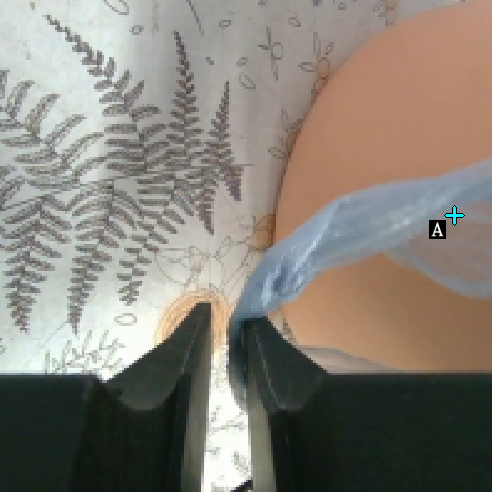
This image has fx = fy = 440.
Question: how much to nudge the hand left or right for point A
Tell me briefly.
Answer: Around 0.073 m right.

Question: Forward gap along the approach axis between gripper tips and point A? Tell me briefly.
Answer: Something like 0.018 m.

